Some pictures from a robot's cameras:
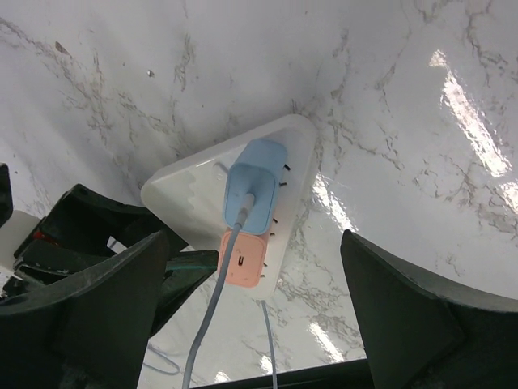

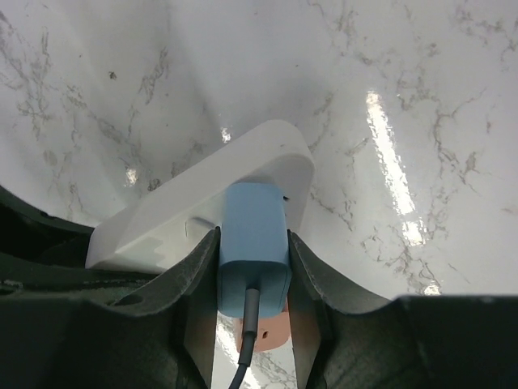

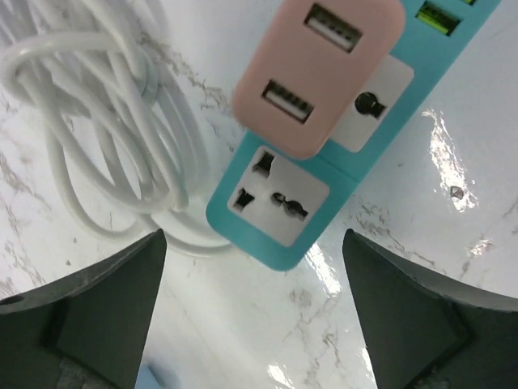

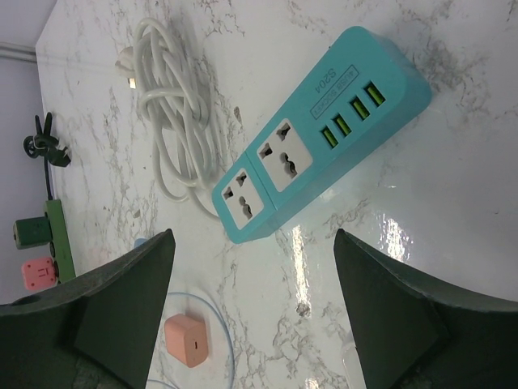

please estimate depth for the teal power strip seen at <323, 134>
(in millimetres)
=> 173 mm
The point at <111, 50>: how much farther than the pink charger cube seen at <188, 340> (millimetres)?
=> 117 mm
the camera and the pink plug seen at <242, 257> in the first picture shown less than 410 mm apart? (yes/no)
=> yes
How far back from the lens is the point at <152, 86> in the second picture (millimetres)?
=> 216 mm
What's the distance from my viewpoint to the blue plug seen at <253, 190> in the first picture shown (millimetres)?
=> 167 mm
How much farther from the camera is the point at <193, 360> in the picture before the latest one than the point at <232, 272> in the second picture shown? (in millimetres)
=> 104 mm
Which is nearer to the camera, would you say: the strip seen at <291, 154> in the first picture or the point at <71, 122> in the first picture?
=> the strip seen at <291, 154> in the first picture
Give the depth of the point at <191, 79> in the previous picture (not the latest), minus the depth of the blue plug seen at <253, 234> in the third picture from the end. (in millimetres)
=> 32 mm
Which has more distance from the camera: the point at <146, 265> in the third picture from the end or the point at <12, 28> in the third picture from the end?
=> the point at <12, 28> in the third picture from the end
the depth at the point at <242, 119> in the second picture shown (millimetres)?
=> 210 mm
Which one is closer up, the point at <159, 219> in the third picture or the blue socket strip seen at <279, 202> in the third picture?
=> the blue socket strip seen at <279, 202> in the third picture
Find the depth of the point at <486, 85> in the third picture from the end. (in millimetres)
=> 171 mm
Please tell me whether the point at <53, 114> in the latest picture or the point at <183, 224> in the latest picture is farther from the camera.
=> the point at <53, 114> in the latest picture
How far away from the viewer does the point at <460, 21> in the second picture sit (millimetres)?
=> 163 mm
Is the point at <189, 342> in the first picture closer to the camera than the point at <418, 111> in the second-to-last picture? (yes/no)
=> no
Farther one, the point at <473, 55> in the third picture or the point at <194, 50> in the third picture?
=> the point at <194, 50> in the third picture
